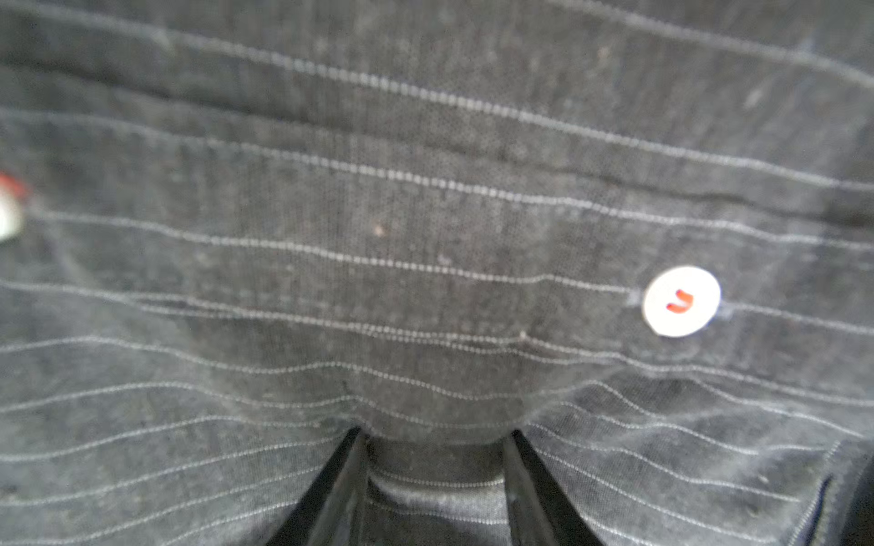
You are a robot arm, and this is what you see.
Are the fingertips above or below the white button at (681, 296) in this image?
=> below
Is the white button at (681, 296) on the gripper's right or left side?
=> right
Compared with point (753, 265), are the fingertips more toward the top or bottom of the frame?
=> bottom
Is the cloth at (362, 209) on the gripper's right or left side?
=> left
